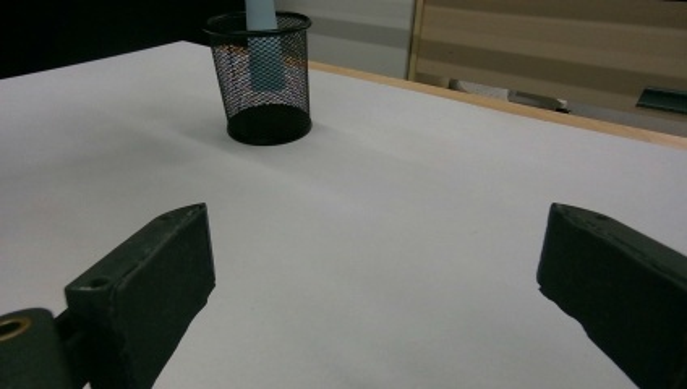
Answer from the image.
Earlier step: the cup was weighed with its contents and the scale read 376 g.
[request] The point at (451, 25) — depth (cm)? No need to be exact. Return JSON.
[reply] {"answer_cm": 133}
[request] Based on this photo, what's the distance between the point at (141, 128) and the point at (423, 243) (cm)? No need to be exact. Return JSON.
[reply] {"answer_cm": 30}
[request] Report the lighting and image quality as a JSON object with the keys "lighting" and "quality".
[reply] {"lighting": "dim and soft", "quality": "slightly grainy and soft, but main objects are clear"}
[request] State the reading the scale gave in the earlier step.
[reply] The scale read 376 g.
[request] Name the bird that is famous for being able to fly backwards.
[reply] The hummingbird
[request] distance between the point at (263, 44) and the point at (605, 44) (cm)? No need to be exact. Return JSON.
[reply] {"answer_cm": 128}
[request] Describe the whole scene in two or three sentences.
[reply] A black mesh cup holding a pale blue-grey object stands on a white tabletop. Two dark gripper jaws reach in from the left and right sides of the view. Behind the table are a light wooden edge and some beige and grey surfaces.
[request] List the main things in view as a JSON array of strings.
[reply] ["black mesh cup", "pale blue-grey object in the cup", "white tabletop", "left gripper jaw", "right gripper jaw", "light wooden edge"]
[request] farther from camera: the point at (263, 44) or the point at (605, 44)? Return JSON.
[reply] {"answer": "point at (605, 44)"}
